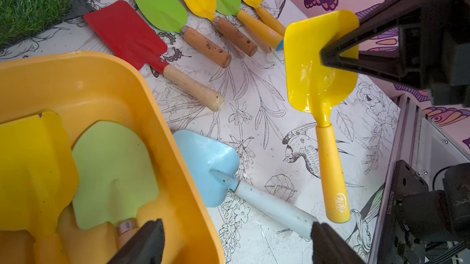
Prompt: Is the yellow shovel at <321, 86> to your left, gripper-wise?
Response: no

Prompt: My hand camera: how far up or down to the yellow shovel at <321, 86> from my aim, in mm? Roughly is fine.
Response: up by 15 millimetres

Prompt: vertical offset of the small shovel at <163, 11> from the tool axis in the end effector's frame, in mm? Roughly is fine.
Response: up by 64 millimetres

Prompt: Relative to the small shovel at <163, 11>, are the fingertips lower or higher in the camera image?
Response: lower

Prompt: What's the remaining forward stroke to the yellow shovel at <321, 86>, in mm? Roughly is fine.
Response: 128 millimetres

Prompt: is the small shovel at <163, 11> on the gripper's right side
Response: no

